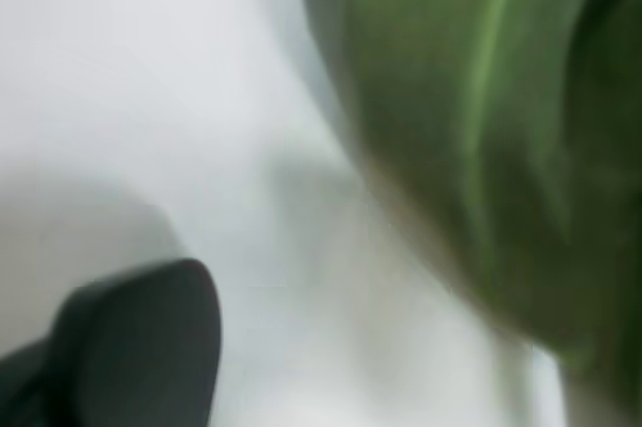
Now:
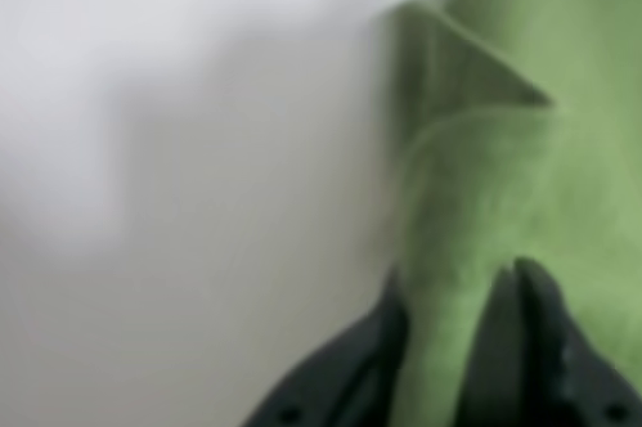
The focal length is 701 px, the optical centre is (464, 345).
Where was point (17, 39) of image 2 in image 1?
out of view
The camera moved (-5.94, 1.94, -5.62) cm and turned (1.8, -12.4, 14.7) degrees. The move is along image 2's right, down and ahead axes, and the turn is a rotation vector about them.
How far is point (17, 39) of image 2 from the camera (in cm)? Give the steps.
Same point in image 1: out of view, so can't triangulate
Depth ~ 20.1 cm
